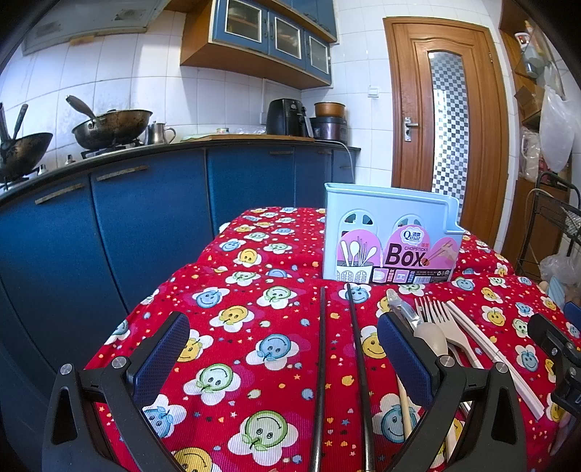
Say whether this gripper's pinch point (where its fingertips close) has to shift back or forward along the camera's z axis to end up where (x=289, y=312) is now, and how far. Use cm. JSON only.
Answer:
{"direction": "forward", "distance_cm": 7.9}

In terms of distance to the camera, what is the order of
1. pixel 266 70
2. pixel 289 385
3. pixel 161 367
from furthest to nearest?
pixel 266 70
pixel 289 385
pixel 161 367

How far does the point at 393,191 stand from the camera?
0.267 metres

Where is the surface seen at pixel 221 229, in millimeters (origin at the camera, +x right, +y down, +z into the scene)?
(-172, -51, 583)

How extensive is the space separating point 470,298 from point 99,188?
77.5 centimetres

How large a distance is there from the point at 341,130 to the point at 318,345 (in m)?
1.541

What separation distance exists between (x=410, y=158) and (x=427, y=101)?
1.476ft

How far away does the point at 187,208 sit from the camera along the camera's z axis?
66.0 centimetres

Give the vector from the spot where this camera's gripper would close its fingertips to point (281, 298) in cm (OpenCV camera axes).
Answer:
(-0.3, 1.7, 9.9)

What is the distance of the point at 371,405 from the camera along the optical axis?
11.5 cm

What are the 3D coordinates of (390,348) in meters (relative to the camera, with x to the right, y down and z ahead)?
(0.049, 0.047, 0.090)

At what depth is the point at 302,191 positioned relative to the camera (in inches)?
44.06

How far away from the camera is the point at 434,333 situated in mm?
151

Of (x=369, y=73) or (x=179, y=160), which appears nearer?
(x=179, y=160)

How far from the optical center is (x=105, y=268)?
48.2 cm

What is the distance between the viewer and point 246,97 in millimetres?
1216

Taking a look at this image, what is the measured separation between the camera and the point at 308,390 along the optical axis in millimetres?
132

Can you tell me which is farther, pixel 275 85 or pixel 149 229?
pixel 275 85

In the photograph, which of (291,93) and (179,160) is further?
(291,93)

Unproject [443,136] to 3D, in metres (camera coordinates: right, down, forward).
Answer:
(1.054, -0.749, 1.077)

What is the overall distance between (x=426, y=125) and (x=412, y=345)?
64.35 inches

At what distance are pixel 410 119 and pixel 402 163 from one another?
1.095 ft

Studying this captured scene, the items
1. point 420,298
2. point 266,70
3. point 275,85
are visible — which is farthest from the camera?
point 275,85

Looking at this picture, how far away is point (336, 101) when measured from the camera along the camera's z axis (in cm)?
145.6

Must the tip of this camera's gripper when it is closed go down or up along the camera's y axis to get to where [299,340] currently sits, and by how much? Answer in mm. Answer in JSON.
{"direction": "down", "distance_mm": 42}

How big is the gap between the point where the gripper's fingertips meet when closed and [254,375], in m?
0.064

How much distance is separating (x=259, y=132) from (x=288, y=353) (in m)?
1.155
